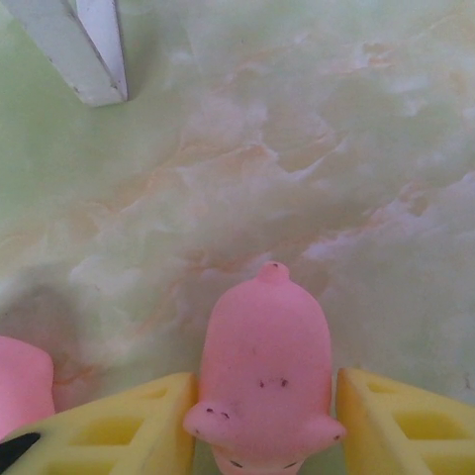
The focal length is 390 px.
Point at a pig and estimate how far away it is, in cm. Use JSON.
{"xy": [261, 413], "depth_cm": 7.6}
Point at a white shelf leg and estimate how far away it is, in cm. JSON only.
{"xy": [81, 44], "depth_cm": 9.0}
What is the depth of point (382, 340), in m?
0.107
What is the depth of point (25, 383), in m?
0.085
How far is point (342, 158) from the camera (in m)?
0.117
